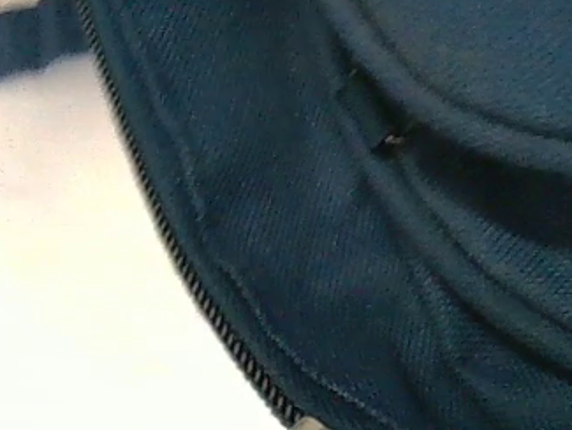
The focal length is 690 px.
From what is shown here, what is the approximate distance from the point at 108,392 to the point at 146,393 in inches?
0.72

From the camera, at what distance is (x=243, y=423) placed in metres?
0.201

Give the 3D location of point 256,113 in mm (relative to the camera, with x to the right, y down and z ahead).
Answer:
(-5, -18, 128)

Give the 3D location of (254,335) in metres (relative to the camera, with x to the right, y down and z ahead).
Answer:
(-0.005, 0.018, 0.103)

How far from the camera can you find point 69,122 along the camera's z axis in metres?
0.239

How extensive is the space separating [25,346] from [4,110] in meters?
0.087

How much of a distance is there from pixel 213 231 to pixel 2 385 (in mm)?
191

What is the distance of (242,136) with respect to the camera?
125 millimetres

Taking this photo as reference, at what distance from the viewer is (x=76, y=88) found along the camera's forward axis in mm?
236

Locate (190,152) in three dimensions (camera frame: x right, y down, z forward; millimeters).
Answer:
(-16, -10, 118)

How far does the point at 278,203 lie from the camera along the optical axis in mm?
123

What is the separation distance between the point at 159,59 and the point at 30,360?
0.172 m

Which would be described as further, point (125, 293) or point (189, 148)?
point (125, 293)

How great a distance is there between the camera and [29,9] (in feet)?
0.792

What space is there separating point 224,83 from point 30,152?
0.147 metres

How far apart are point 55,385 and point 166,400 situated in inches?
2.15

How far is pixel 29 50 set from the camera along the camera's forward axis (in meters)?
0.242

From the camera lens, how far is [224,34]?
0.130 metres

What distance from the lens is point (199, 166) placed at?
118 millimetres
